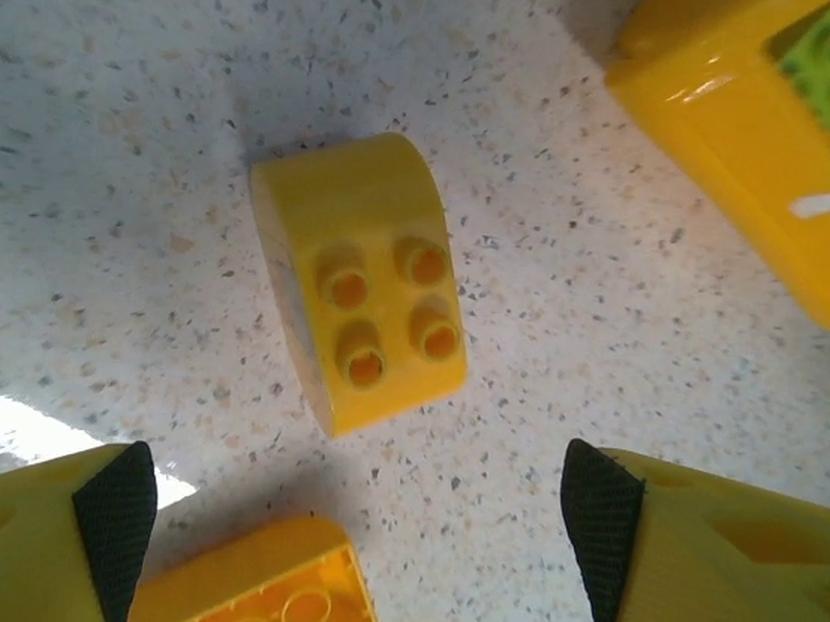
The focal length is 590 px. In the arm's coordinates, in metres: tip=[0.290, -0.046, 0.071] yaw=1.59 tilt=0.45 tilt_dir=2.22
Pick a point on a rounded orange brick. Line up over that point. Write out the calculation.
Rounded orange brick: at (360, 278)
Going straight down, the gripper lands at: (305, 393)
Gap right in the image ≈ 0.009 m
Gap up in the image ≈ 0.027 m
Image right, in the arm's axes = (cos(yaw), sin(yaw)) = (cos(1.59), sin(1.59)) = (-0.019, 1.000)
Image up, in the arm's axes = (-sin(yaw), cos(yaw)) = (-1.000, -0.019)
Move = gap right × image right + gap up × image up = 0.009 × (-0.019, 1.000) + 0.027 × (-1.000, -0.019) = (-0.027, 0.008) m
Goal = tip + move = (0.290, -0.046) + (-0.027, 0.008) = (0.263, -0.038) m
Distance to move = √((-0.027)² + 0.008²) = 0.028 m
Lined up before moving (within 0.02 m)? 0.028 ≥ 0.02, so no
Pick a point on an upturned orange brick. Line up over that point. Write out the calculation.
Upturned orange brick: at (262, 585)
Going straight down, the gripper lands at: (305, 393)
Gap right in the image ≈ -0.010 m
Gap up in the image ≈ -0.050 m
Image right, in the arm's axes = (cos(yaw), sin(yaw)) = (cos(1.59), sin(1.59)) = (-0.019, 1.000)
Image up, in the arm's axes = (-sin(yaw), cos(yaw)) = (-1.000, -0.019)
Move = gap right × image right + gap up × image up = -0.010 × (-0.019, 1.000) + (-0.050) × (-1.000, -0.019) = (0.050, -0.009) m
Goal = tip + move = (0.290, -0.046) + (0.050, -0.009) = (0.340, -0.055) m
Distance to move = √(0.050² + (-0.009)²) = 0.051 m
Lined up before moving (within 0.02 m)? 0.051 ≥ 0.02, so no
